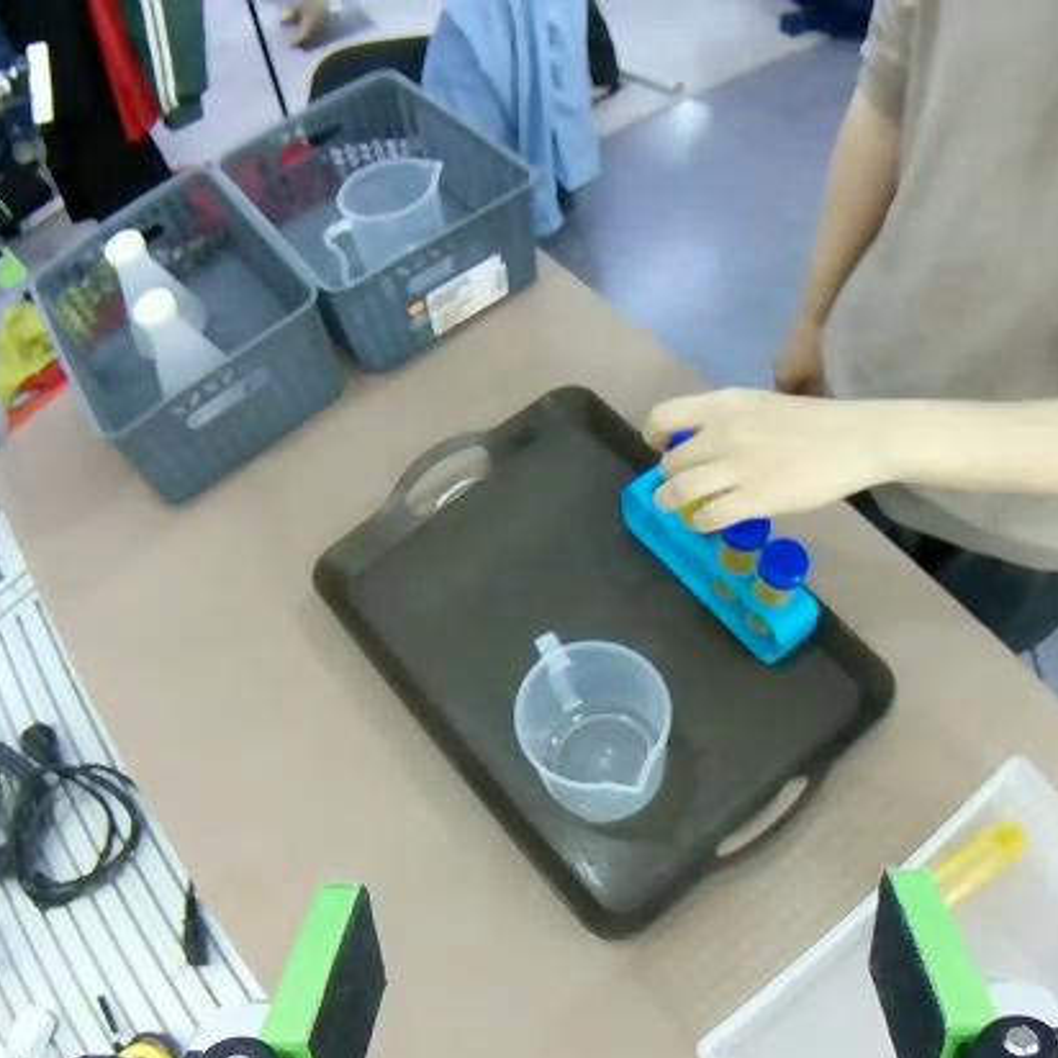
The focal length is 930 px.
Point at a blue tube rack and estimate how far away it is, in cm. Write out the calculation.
Location: (774, 630)
Endpoints: (638, 480), (801, 643)
Size in the image = sqrt((801 - 638)^2 + (643 - 480)^2) = 231 px
Actual size ≈ 17.4 cm
Distance = focal length * actual size / size in the image = 930 * 17.4 / 231 = 70.1 cm
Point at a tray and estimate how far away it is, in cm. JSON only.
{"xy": [499, 545], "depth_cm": 75.0}
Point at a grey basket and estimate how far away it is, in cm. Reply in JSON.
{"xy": [391, 314], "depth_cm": 78.3}
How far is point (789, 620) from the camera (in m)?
0.65
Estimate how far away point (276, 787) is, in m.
0.68
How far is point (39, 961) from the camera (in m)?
0.75
